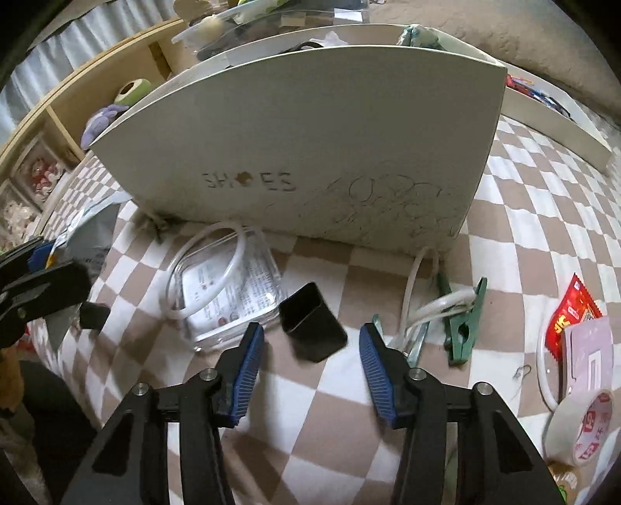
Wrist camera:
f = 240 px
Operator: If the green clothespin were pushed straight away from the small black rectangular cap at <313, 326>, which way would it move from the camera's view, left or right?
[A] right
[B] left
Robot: A
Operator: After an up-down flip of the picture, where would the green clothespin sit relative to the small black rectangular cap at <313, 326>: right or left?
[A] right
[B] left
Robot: A
